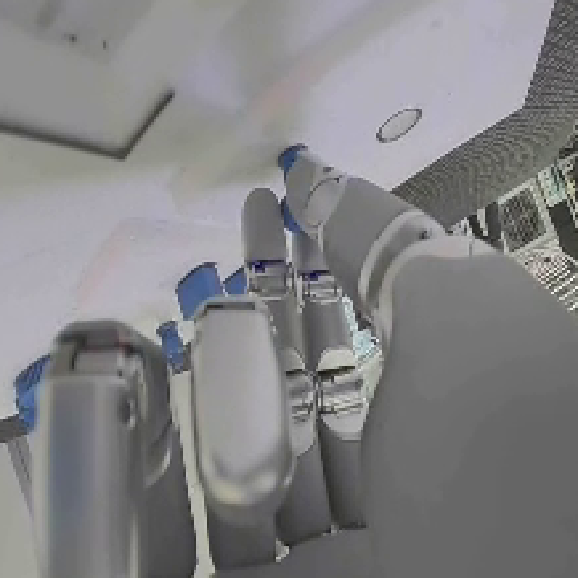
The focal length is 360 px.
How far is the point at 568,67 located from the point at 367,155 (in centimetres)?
15.7

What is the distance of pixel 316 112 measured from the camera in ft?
0.392

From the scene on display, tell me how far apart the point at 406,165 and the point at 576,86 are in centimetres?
16.4

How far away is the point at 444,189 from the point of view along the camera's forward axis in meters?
0.316

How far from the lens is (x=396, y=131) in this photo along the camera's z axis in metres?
0.157

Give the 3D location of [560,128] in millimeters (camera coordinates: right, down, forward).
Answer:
(286, -150, 299)

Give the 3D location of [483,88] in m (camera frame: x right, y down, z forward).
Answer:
(0.096, -0.087, 0.157)

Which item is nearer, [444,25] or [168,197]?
[444,25]

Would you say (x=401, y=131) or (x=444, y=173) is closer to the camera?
(x=401, y=131)

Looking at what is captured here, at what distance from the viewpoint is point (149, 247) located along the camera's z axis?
0.497 feet

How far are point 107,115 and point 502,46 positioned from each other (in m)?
0.153

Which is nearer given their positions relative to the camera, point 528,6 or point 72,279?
point 528,6

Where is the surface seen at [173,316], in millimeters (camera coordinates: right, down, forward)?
(-78, 14, 241)

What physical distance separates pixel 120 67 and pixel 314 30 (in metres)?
0.051

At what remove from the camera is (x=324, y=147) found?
0.470 ft

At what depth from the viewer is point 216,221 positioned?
158 mm

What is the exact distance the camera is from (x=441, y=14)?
0.097 metres

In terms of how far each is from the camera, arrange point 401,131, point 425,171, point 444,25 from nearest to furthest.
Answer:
1. point 444,25
2. point 401,131
3. point 425,171

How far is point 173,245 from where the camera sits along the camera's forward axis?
0.525 ft

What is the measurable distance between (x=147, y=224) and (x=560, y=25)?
0.206m

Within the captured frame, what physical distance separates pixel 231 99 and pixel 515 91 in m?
0.178

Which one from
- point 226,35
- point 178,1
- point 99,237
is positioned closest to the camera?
point 178,1

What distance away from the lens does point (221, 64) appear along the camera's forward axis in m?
0.083
